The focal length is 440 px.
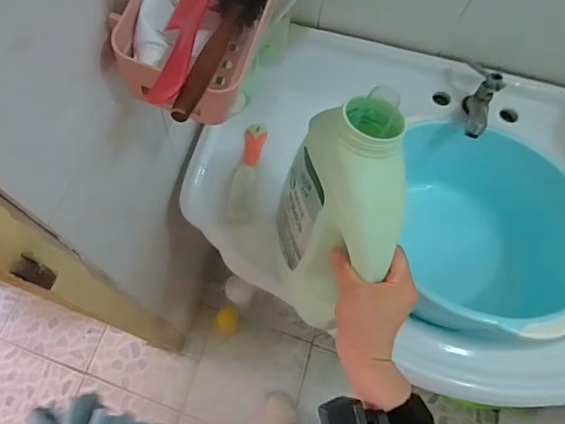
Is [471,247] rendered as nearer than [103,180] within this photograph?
No

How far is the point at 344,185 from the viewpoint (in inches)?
15.73

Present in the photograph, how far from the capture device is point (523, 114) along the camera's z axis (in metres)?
0.742

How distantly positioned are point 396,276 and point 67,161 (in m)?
0.306

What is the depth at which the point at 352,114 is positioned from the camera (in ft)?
1.294

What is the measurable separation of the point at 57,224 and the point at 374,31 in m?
0.591

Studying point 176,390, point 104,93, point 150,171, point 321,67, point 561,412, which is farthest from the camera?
point 176,390

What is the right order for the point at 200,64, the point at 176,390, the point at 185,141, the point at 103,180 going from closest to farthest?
1. the point at 200,64
2. the point at 103,180
3. the point at 185,141
4. the point at 176,390

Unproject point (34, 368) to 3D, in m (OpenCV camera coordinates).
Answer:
(-0.742, 0.464, 1.292)

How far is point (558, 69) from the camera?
0.723m

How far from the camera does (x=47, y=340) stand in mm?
1313

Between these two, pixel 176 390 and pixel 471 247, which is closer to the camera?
pixel 471 247

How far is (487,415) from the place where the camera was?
140.0cm

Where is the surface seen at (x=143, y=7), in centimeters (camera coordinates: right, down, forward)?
(-12.1, -17.7, 35.9)

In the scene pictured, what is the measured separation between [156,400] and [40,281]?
1.075 m

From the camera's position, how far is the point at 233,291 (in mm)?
1182

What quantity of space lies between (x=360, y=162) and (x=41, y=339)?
1297 millimetres

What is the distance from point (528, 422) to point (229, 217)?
1030 mm

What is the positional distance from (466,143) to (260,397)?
0.958 meters

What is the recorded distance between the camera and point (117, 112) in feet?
1.389

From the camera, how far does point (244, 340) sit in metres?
1.367

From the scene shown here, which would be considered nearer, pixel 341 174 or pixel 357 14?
pixel 341 174

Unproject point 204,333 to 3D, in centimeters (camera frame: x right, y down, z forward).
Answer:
(-24.3, 36.5, 136.4)
